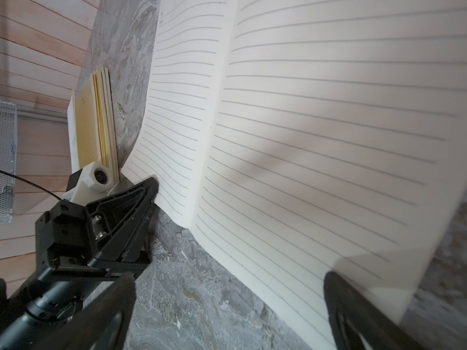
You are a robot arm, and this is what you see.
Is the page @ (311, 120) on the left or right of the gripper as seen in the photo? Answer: My answer: right.
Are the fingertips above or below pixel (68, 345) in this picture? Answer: The fingertips appear above pixel (68, 345) in the picture.
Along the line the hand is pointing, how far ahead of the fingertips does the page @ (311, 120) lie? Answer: About 44 mm, forward only.
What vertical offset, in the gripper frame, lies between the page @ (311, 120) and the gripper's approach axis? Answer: Nudge it 64 mm up.
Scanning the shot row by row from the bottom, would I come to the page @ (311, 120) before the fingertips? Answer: No.
